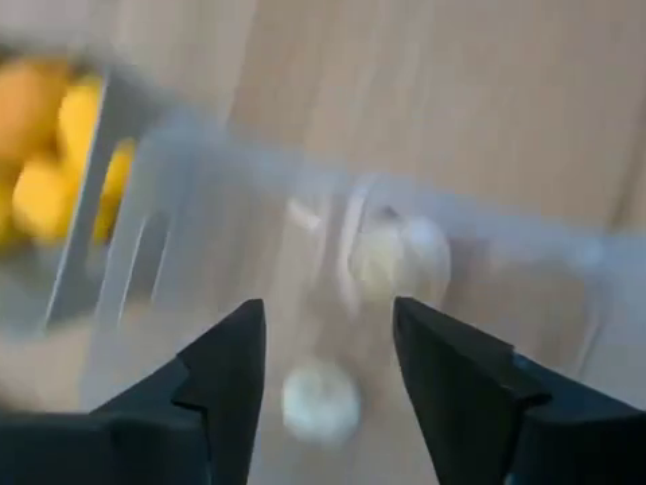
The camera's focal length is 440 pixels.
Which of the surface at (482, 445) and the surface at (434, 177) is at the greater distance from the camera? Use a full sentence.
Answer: Ranking the surface at (482, 445) and the surface at (434, 177) by depth, the farther comes out as the surface at (434, 177).
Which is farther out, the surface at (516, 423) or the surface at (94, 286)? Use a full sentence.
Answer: When the surface at (516, 423) and the surface at (94, 286) are compared by camera distance, the farther is the surface at (94, 286).
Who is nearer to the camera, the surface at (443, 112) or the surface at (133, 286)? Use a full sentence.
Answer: Between the surface at (443, 112) and the surface at (133, 286), the one more in the foreground is the surface at (443, 112).
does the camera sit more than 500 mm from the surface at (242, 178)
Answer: No
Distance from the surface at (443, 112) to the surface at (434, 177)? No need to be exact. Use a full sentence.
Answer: Between the surface at (434, 177) and the surface at (443, 112), the distance is 31 mm.
